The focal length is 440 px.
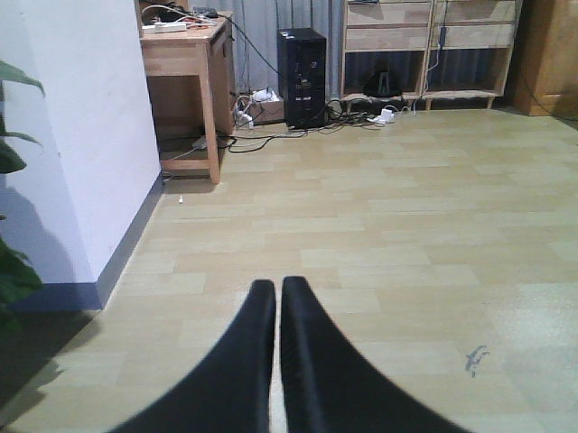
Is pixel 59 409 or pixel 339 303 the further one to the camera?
pixel 339 303

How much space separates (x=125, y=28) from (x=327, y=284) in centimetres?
125.4

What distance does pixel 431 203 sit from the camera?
6.793ft

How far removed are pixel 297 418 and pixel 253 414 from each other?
0.02m

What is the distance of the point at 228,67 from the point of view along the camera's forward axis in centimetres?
290.0

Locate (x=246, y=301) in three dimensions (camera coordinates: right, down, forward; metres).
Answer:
(-0.007, 0.023, 0.100)

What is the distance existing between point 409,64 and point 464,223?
6.215ft

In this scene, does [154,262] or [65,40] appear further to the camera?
[154,262]

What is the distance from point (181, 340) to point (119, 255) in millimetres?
465

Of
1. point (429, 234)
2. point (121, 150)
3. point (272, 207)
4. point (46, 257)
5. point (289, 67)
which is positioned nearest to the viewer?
point (46, 257)

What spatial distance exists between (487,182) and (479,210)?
1.083 feet

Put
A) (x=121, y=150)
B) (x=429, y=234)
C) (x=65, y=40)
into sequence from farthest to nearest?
(x=429, y=234) > (x=121, y=150) > (x=65, y=40)

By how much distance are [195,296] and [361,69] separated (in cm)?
258.6

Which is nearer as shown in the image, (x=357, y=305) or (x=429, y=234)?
(x=357, y=305)

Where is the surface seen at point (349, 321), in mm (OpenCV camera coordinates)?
(221, 385, 1399)

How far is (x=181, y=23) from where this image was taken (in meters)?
2.17

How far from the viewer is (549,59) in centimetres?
298.6

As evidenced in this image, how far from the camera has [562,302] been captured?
1.45 meters

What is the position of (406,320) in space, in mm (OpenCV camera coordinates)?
(400, 381, 1396)

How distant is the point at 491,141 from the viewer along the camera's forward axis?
2771mm

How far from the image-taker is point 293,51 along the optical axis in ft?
9.26

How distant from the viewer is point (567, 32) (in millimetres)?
2898

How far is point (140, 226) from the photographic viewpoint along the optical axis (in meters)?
1.87
